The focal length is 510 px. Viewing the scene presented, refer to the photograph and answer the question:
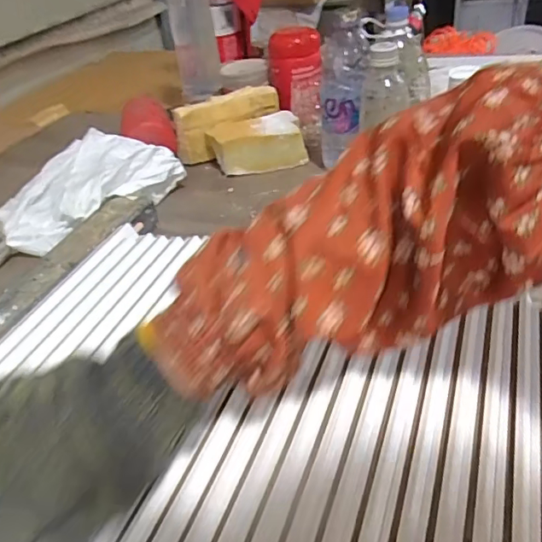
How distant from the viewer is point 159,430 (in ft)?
0.90

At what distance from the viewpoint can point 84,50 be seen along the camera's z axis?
117.6 cm

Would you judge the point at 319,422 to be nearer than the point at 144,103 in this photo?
Yes

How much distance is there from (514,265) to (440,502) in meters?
0.14

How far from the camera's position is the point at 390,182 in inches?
10.60

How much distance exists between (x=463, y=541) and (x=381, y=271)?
147 millimetres

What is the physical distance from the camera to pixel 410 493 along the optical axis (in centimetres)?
29.8

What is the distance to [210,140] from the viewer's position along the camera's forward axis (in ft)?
2.31

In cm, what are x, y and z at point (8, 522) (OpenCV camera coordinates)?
(-12.7, 12.2, 24.5)

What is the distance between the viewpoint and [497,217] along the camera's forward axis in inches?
9.20

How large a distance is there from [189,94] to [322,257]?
0.69 m

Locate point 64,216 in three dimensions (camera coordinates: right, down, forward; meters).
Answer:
(-0.239, -0.063, 0.583)

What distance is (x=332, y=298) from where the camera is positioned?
0.897ft

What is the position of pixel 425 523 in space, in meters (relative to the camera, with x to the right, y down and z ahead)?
(0.085, 0.139, 0.280)

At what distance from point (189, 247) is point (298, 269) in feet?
0.84

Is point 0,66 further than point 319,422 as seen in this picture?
Yes

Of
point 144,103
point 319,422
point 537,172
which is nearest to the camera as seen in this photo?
point 537,172

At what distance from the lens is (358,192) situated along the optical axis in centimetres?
28.1

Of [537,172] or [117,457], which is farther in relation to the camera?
[117,457]

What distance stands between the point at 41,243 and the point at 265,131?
12.66 inches

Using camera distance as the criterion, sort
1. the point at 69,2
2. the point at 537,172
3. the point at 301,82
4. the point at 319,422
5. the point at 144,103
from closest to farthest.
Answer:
the point at 537,172 → the point at 319,422 → the point at 144,103 → the point at 301,82 → the point at 69,2

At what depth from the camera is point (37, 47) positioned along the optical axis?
1.06 meters

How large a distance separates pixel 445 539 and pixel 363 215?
17.5cm
